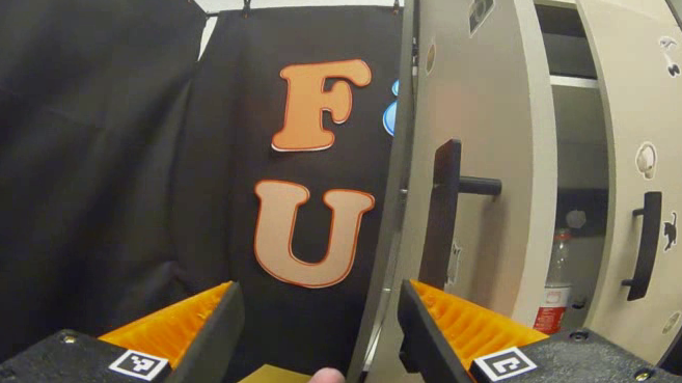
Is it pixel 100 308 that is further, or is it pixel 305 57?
pixel 305 57

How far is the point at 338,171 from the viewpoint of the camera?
835 millimetres

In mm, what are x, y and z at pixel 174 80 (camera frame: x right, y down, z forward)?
(-468, -333, 795)

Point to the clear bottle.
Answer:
[554, 285]

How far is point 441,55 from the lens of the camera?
29.3 cm

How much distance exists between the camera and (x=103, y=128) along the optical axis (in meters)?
0.563

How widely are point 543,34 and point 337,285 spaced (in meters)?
0.778

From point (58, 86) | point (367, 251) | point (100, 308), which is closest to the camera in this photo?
point (58, 86)

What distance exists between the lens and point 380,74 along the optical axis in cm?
85.0

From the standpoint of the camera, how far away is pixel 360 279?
0.806 m

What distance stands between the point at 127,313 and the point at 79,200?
0.310 meters

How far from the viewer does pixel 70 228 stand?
484 millimetres

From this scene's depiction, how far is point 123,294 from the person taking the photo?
1.980 ft

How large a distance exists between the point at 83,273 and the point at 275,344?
1.770 feet

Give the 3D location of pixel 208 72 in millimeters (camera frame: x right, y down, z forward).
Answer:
(-413, -403, 899)

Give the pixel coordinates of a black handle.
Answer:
[444,213]

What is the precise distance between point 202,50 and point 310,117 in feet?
1.611

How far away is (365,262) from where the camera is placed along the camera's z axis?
806 millimetres

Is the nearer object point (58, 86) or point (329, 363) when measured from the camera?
point (58, 86)
